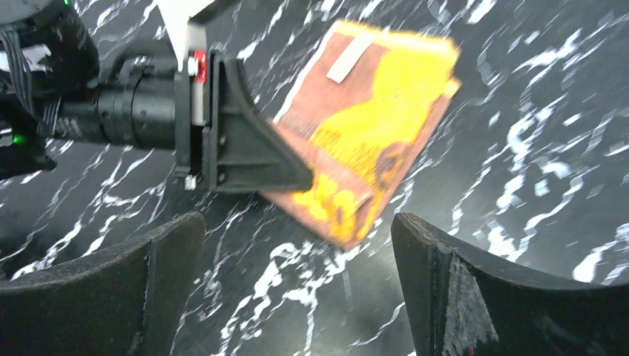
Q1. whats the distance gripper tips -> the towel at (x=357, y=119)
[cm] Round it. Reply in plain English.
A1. Close to 16 cm.

